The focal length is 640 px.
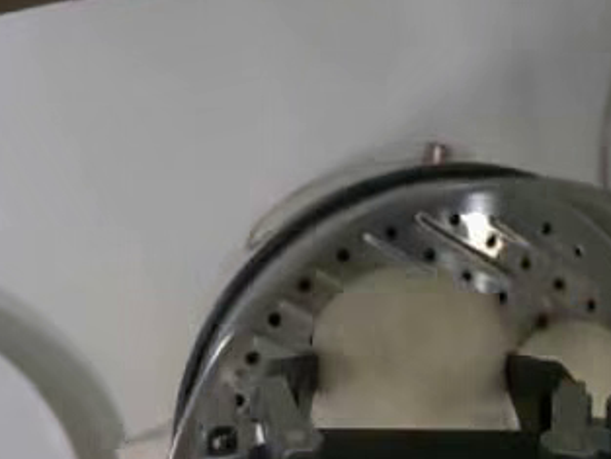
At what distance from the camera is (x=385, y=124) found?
47.0 cm

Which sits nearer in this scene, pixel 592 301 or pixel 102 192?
pixel 592 301

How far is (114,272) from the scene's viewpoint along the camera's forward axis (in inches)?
18.24

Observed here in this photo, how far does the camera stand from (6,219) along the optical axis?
1.477 feet

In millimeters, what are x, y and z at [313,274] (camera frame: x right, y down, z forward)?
(5, 23, 328)

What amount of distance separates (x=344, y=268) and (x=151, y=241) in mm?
184

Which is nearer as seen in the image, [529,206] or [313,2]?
[529,206]

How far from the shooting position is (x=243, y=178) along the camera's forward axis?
46.4 cm

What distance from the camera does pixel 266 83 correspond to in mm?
456

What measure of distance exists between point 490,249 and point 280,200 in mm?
178

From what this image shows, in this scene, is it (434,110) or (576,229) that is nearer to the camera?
(576,229)

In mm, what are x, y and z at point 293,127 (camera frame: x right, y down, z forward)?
(-7, -73, 463)

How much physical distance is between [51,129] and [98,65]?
0.173ft

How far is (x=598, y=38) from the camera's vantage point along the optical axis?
0.479 m

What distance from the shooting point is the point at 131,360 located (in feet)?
1.555

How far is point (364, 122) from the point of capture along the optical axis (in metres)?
0.468

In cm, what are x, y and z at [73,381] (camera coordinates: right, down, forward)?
(-16.1, 10.7, 47.2)

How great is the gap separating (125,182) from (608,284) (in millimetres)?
320

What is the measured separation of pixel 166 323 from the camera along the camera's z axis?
18.59 inches

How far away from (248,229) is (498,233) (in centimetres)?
19.5

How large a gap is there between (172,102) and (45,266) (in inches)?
5.54
